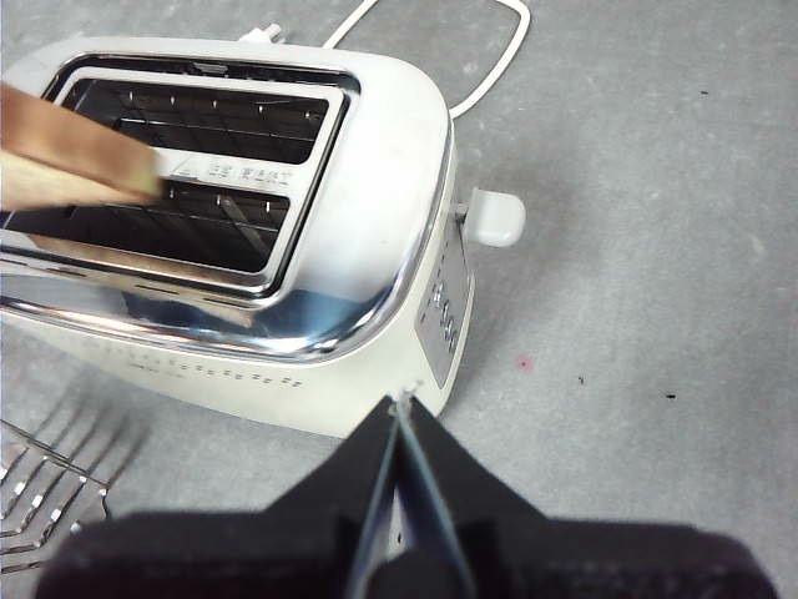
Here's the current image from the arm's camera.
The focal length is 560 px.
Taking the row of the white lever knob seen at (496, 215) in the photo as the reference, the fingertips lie below it.
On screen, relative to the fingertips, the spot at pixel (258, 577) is lower.
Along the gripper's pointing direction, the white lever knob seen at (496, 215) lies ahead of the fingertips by 15.1 cm.
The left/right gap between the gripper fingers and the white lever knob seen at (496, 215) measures 4.3 cm right.
